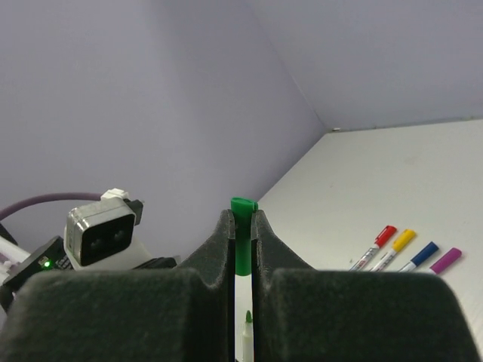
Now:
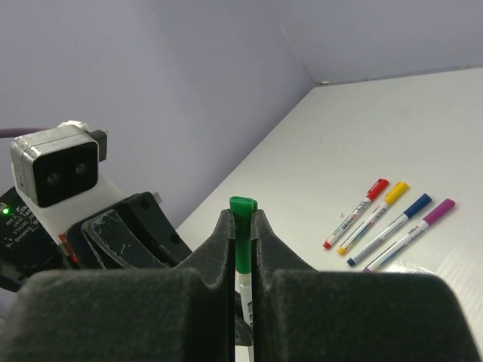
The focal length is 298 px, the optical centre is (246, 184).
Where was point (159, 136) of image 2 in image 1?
[177, 179]
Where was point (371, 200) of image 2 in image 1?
[379, 247]
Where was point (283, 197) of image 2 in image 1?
[294, 241]
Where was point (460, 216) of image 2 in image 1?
[467, 265]
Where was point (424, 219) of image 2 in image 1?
[431, 267]
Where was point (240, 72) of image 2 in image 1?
[255, 120]
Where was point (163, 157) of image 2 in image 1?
[180, 198]
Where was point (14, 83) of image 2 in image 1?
[52, 130]
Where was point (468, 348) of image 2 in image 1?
on the gripper
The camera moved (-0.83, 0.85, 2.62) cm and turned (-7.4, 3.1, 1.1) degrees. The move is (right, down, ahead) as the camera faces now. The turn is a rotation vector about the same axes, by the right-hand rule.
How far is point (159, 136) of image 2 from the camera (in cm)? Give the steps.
Match in image 1: (177, 179)
Lens distortion: small
Corrected for the turn = (177, 179) rotated by (7.4, -3.1, -1.1) degrees = (158, 141)
Disparity in y = 141 − 136 = 5 px, too small to triangulate
Depth ≈ 76.4 cm
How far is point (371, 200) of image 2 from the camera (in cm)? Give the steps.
Match in image 1: (379, 247)
Lens distortion: small
Corrected for the turn = (379, 247) rotated by (7.4, -3.1, -1.1) degrees = (359, 204)
Disparity in x = 359 − 371 = -12 px
Pixels from centre = 359 − 246 = 113 px
Depth = (focal length × move right − pixels from centre × move ahead) / disparity = (298 × (-0.83) − 113 × 2.62) / (-12) = (-247.34 − 296.06) / (-12) = -543.4 / (-12) = 45.3 cm
